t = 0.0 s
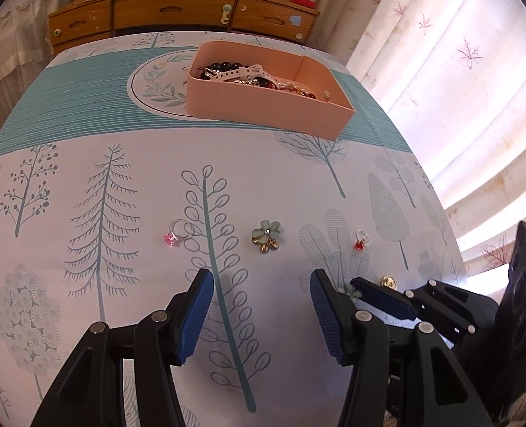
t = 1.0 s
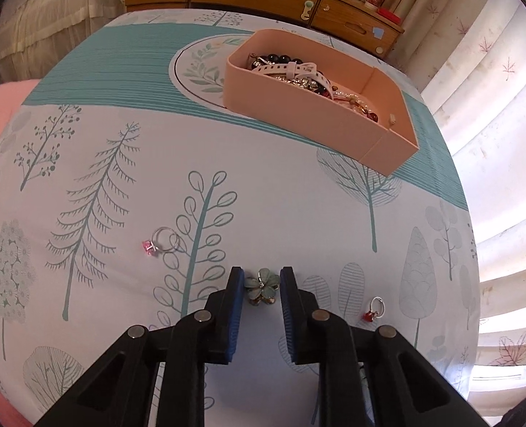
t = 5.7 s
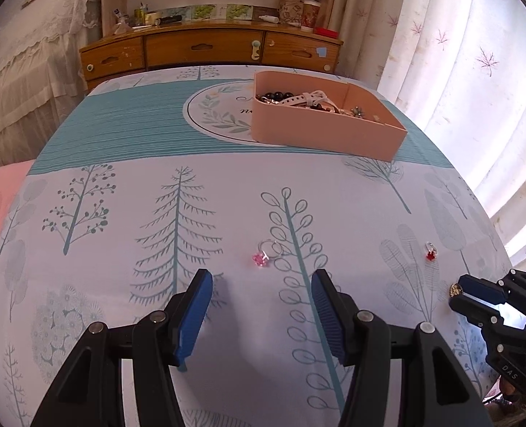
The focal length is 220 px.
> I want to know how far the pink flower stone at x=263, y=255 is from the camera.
14.7cm.
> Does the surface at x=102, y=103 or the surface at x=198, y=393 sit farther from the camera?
The surface at x=102, y=103.
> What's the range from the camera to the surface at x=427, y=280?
14.5cm.
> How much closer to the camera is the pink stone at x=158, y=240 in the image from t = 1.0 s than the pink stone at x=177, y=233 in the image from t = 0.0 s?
2.2cm.
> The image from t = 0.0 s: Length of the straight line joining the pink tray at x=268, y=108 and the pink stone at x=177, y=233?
14.7cm.
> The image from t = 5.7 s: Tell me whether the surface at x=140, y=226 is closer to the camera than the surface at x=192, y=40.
Yes.
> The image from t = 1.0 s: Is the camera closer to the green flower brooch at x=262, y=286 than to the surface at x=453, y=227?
Yes.
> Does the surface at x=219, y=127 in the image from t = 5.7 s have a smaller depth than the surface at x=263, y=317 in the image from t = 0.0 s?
No.
